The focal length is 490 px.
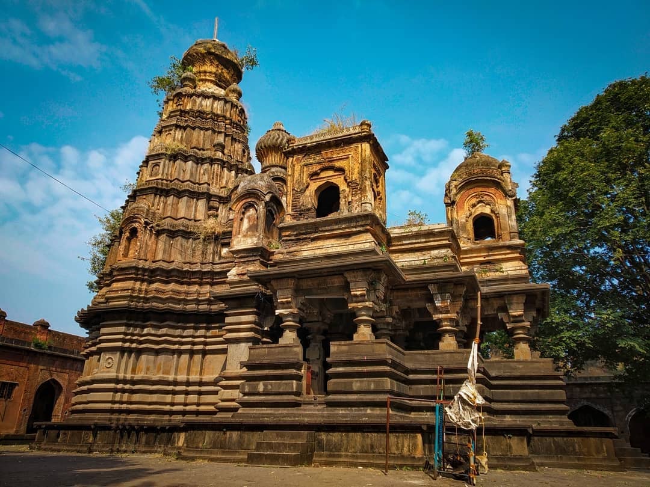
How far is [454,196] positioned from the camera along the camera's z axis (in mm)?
20094

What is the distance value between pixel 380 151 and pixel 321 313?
21.8 feet

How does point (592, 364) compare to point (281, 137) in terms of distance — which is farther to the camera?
point (592, 364)

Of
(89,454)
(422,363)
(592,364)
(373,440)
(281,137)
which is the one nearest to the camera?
(373,440)

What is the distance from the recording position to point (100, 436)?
18359mm

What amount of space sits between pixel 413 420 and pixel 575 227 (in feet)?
49.8

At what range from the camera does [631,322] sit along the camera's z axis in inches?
887

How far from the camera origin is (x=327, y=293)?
14953 mm

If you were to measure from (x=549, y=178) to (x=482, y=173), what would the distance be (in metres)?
6.44

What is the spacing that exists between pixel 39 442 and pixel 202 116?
59.8ft

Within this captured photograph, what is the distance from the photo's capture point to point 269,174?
2672 centimetres

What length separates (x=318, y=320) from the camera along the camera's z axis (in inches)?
667

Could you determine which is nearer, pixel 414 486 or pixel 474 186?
pixel 414 486

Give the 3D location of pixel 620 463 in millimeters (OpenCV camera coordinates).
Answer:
(7097, 5288, 11742)

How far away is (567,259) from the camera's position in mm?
22891

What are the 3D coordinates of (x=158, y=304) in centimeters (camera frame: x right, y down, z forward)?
(-751, 276, 2203)

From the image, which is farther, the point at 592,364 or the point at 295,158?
the point at 592,364

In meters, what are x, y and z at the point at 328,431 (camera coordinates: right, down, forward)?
(0.09, 4.37, 11.34)

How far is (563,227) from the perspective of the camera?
22.2 meters

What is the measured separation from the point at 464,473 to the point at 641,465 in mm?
10464

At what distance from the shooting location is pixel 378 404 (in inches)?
467

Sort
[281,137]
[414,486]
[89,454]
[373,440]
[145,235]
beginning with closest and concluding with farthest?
[414,486] < [373,440] < [89,454] < [145,235] < [281,137]

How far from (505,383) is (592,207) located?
40.5 feet
